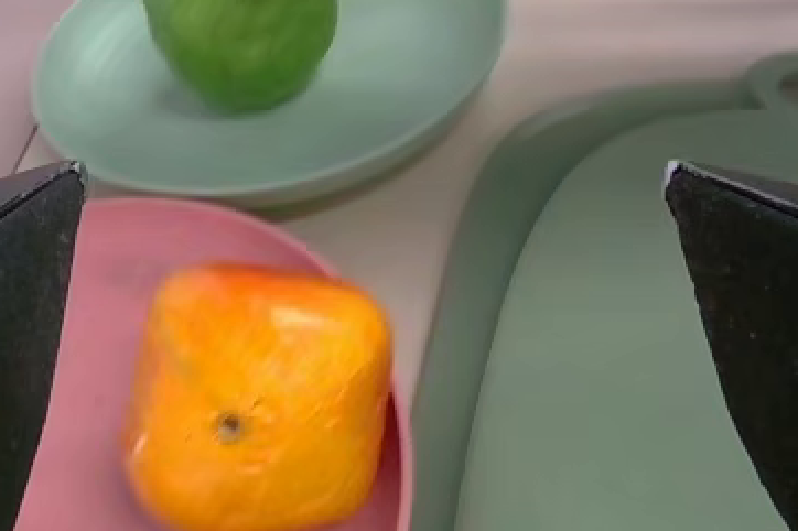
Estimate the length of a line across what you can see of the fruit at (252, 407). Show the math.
Real size ≈ 6.0 cm
Edge pixels: (132, 390), (385, 426)
Apparent size = sqrt((385 - 132)^2 + (426 - 390)^2) = 256 px
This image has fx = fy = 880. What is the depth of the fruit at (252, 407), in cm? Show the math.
Distance from the camera = focal length * real size / apparent size = 880 * 6.0 / 256 = 20.6 cm
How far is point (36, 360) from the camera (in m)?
0.084
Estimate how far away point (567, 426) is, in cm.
22.2
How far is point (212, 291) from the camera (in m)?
0.205
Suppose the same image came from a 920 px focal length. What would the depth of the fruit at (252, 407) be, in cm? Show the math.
Distance from the camera = focal length * real size / apparent size = 920 * 6.0 / 256 = 21.6 cm
